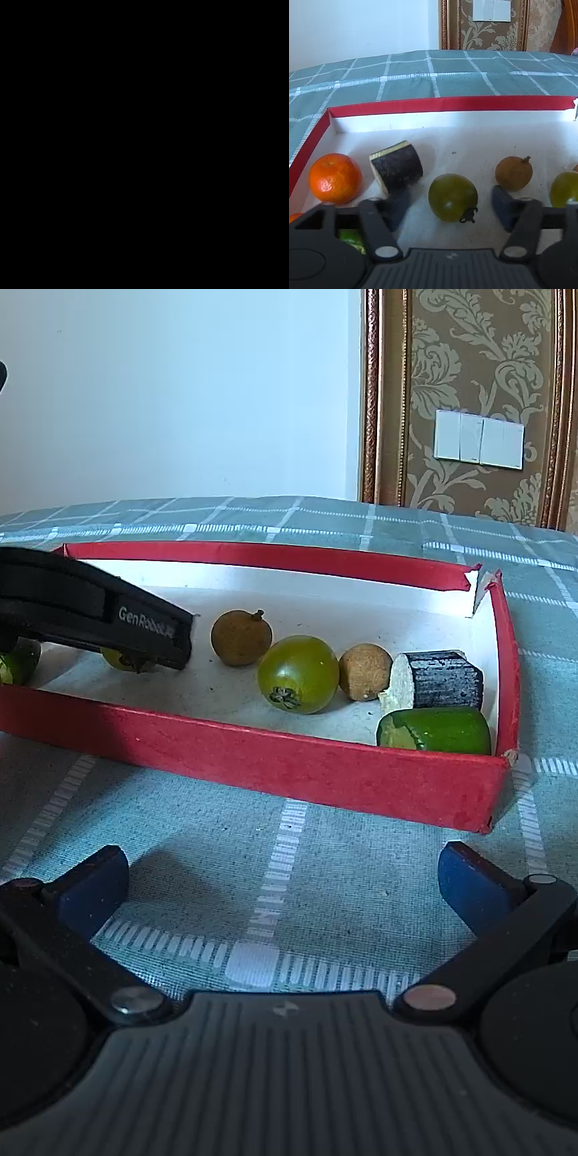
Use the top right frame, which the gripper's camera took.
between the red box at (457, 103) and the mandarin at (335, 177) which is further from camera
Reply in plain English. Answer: The red box lies farther out.
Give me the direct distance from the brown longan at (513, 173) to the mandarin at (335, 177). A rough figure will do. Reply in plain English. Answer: ~5 inches
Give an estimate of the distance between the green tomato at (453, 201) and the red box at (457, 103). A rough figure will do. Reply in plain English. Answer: The distance is about 5 inches.
